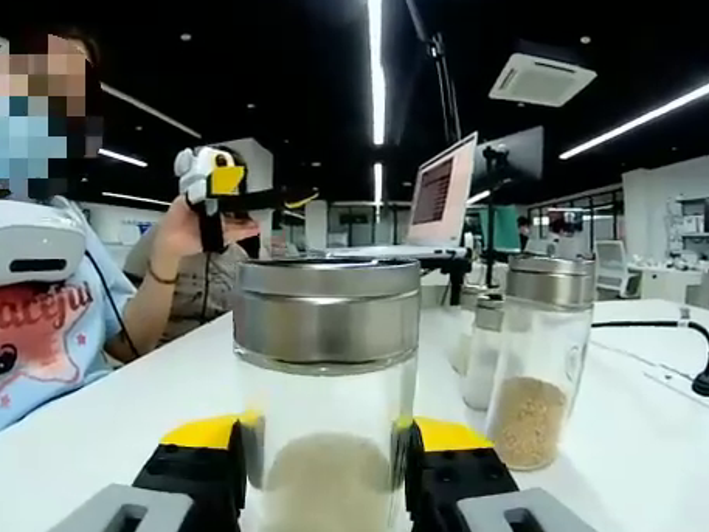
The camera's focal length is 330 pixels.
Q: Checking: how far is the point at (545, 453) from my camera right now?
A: around 143 millimeters
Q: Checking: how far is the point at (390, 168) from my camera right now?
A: around 5189 millimeters
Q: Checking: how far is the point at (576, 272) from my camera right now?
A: around 138 millimeters
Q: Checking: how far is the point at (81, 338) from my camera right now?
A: around 258 millimeters
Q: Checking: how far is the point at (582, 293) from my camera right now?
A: around 138 millimeters
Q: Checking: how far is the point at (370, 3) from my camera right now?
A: around 1682 millimeters
